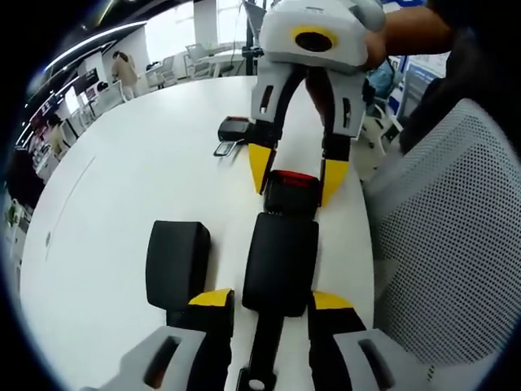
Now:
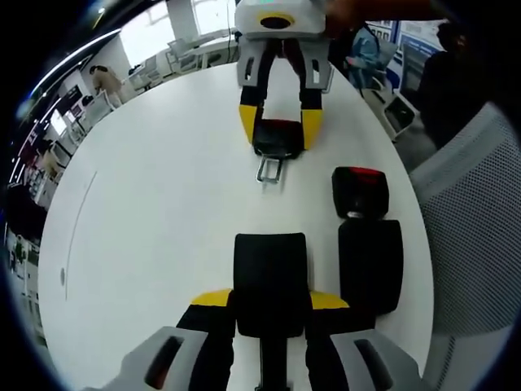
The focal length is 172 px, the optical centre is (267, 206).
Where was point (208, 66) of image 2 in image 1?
[220, 76]
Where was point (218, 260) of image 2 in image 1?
hidden
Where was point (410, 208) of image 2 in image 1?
[358, 222]
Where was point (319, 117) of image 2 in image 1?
moved
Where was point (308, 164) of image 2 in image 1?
hidden
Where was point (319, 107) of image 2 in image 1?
moved
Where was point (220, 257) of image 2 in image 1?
hidden
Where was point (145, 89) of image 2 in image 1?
[158, 87]
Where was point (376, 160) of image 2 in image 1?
hidden
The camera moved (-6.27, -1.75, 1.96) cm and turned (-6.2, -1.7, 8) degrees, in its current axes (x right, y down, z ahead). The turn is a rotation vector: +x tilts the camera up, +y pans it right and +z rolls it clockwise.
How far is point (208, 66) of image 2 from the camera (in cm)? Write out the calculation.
In image 1: (220, 76)
Lens distortion: too large to triangulate
Depth by eye ≈ 145.6 cm
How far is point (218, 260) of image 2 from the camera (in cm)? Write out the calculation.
In image 1: hidden, so can't triangulate
Depth by eye ≈ 14.8 cm
